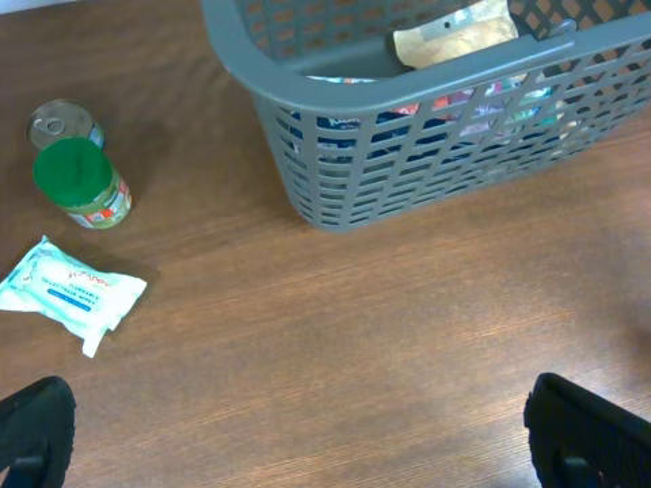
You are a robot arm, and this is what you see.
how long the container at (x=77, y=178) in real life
The span of the container at (x=77, y=178) along its longest direction is 97 millimetres.

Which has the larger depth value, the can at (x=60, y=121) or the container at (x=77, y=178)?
When the can at (x=60, y=121) and the container at (x=77, y=178) are compared by camera distance, the farther is the can.

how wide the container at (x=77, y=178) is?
To grasp the container at (x=77, y=178), the gripper must open about 62 millimetres.

